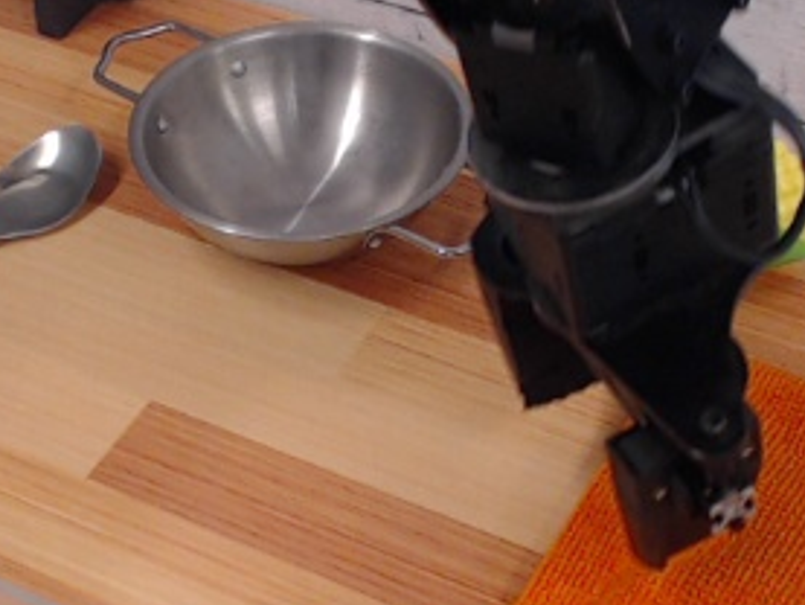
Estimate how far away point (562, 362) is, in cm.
42.5
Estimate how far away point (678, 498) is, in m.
0.361
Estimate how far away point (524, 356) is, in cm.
41.7
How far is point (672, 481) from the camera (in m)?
0.356
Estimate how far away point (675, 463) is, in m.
0.352
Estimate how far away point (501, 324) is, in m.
0.413
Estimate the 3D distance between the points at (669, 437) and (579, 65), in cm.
8.7
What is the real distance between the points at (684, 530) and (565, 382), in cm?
5.7
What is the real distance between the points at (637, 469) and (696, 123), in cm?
7.2
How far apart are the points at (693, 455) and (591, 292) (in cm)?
3.9
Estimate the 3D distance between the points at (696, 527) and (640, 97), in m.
0.111
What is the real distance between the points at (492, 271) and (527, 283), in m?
0.009
